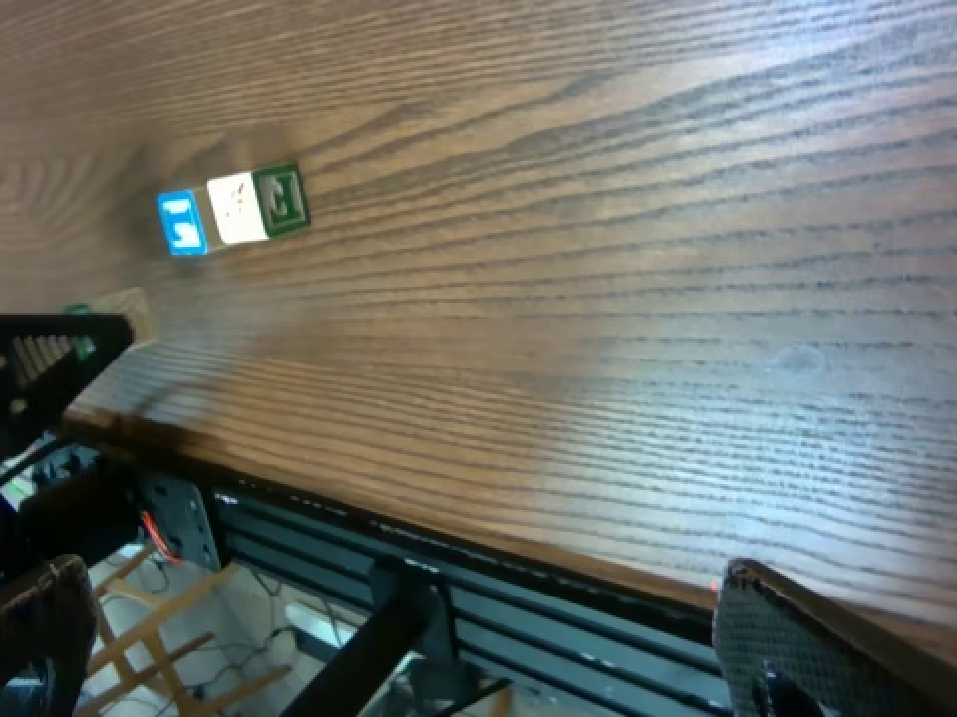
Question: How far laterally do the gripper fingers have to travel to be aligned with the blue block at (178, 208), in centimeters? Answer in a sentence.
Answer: Seen from the wrist camera, the blue block at (178, 208) is offset from the fingertips by 11.0 centimeters left.

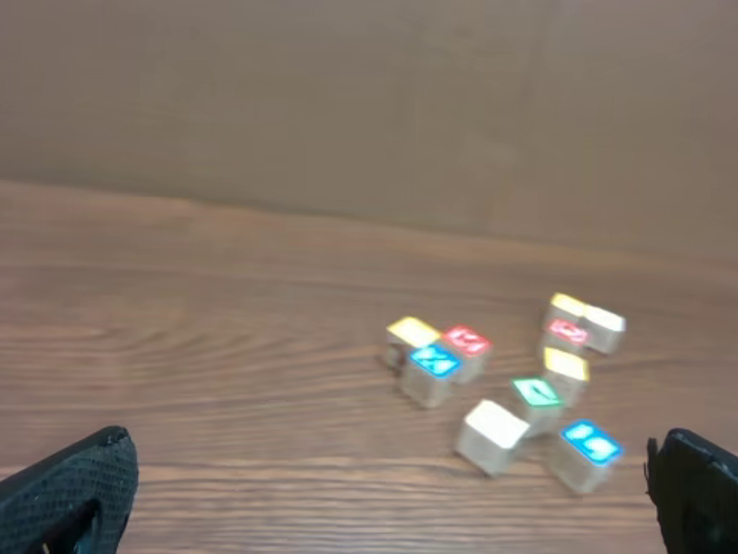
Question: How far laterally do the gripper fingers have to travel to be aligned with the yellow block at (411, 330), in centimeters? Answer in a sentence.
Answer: Seen from the wrist camera, the yellow block at (411, 330) is offset from the fingertips by 1.8 centimeters right.

